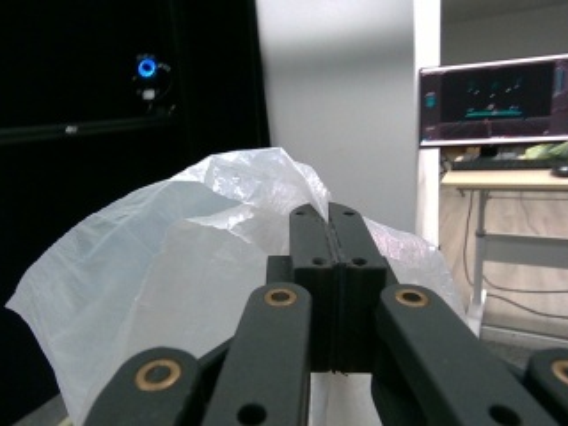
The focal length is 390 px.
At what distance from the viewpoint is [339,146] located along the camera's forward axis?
1905 mm

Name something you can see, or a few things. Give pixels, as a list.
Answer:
- white plastic bag [180, 258]

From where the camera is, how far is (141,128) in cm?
141.7

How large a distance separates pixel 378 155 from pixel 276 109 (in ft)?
1.902

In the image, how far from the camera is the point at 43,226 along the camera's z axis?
4.305 feet

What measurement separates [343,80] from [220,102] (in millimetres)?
588

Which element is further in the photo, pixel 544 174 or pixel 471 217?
pixel 471 217

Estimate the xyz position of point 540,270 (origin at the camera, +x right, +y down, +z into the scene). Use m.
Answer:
(1.496, 0.336, 2.218)

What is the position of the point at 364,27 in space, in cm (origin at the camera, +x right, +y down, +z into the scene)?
(35.8, -82.2, 169.8)

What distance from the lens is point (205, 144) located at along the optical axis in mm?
1700

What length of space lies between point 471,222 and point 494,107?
1684 mm

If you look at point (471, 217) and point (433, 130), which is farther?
point (471, 217)

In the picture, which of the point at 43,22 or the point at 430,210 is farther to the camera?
the point at 430,210

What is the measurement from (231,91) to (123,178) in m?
0.575

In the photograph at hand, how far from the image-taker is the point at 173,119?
1550 mm

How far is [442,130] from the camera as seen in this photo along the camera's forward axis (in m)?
1.737

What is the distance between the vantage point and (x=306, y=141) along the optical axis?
197.1cm

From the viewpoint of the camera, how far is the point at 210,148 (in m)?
1.708
